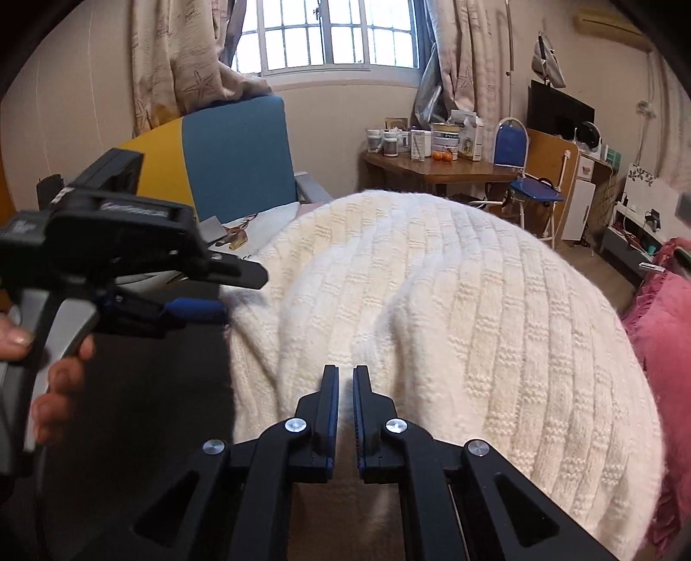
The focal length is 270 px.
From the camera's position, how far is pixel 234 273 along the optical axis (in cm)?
15.0

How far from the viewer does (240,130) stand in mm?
757

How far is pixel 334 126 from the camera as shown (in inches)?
41.59

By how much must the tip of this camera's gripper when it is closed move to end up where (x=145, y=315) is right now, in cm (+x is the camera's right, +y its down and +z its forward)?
(-13.5, -2.8, 1.3)

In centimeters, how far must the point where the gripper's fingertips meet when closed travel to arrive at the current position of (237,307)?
10.1

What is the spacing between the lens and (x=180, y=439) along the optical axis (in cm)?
22.7

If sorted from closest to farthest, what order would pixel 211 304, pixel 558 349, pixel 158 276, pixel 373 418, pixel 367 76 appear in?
1. pixel 373 418
2. pixel 558 349
3. pixel 211 304
4. pixel 158 276
5. pixel 367 76

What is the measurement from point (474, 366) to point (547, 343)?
48 mm

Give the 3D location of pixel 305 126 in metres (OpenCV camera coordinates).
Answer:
(-0.180, -0.814, 1.020)

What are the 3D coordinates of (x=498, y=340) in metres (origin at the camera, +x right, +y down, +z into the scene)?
(0.088, 0.021, 0.134)

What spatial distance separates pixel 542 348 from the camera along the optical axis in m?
0.12

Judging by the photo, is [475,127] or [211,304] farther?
[475,127]

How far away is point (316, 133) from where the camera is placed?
3.465ft

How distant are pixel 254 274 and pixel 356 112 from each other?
1.26 metres

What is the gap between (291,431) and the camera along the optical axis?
0.08 m

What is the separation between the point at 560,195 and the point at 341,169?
132.2 centimetres

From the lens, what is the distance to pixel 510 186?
943 millimetres

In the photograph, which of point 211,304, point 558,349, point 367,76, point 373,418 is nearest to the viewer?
point 373,418

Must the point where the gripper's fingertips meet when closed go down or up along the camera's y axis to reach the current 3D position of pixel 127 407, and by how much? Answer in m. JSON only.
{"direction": "down", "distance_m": 0.105}

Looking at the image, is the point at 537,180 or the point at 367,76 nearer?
the point at 367,76

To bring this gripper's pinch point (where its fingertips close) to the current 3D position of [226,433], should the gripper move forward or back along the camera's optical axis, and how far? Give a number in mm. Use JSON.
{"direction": "forward", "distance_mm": 106}

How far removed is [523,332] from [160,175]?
42.57 inches

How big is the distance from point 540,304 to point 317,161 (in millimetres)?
1240

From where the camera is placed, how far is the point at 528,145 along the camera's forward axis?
4.036 feet

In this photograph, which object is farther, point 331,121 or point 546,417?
point 331,121

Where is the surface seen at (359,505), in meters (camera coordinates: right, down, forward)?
(0.007, 0.096, 0.100)

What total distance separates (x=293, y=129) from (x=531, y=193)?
1.22 m
